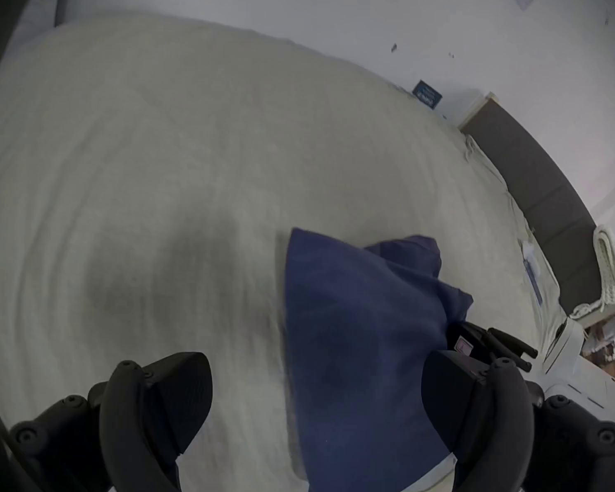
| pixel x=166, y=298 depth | 6 in |
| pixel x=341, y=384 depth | 6 in |
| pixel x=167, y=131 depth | 8 in |
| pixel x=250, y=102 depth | 12 in |
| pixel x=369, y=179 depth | 12 in |
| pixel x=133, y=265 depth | 5 in |
